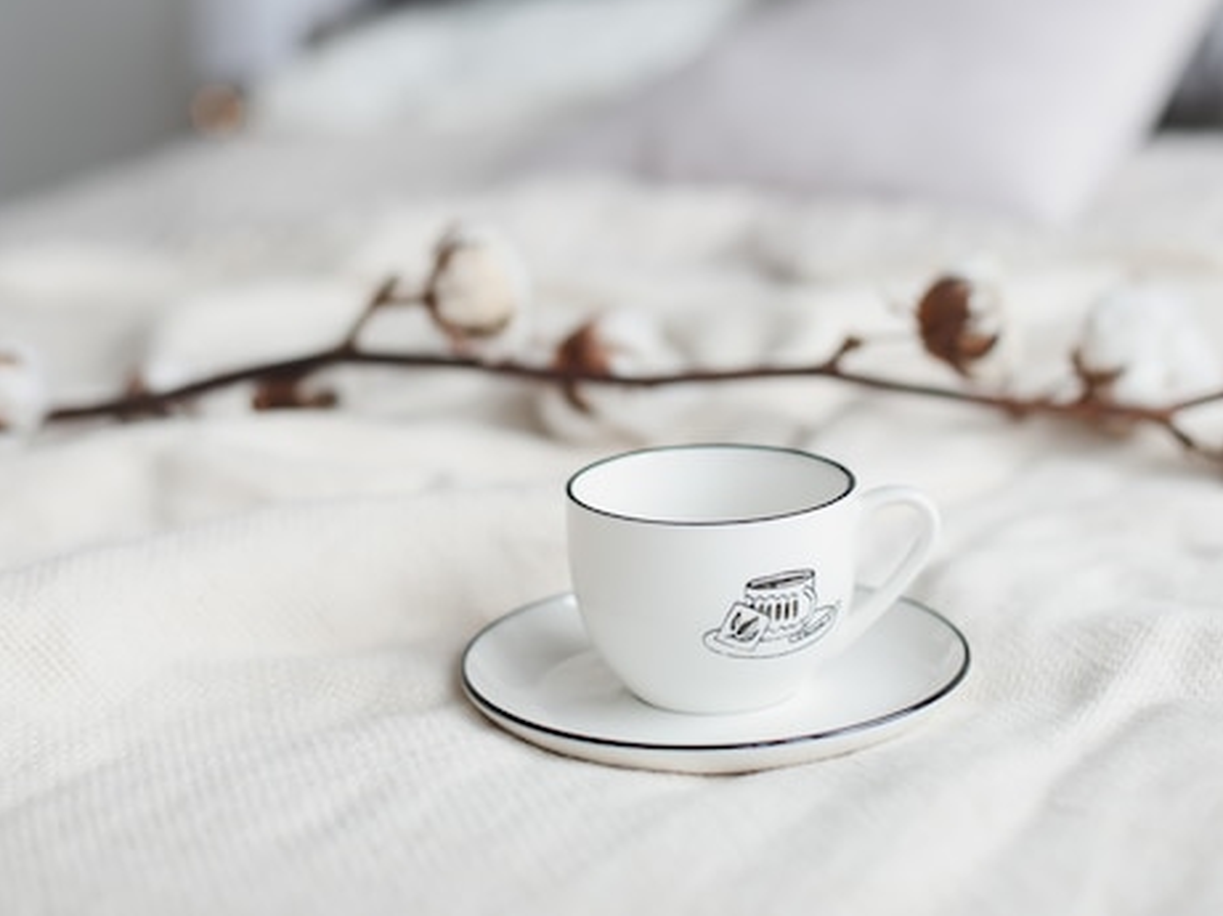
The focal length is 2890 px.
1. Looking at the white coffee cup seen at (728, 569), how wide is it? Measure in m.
0.105 meters.
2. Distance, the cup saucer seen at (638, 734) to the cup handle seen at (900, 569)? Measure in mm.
104 millimeters.
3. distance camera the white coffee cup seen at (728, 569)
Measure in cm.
84.6 centimeters.
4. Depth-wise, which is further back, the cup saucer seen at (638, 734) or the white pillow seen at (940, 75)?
The white pillow.
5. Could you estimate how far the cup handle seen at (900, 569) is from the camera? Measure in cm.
89.5 centimeters.
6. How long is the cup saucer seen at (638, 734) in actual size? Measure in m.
0.147 meters.
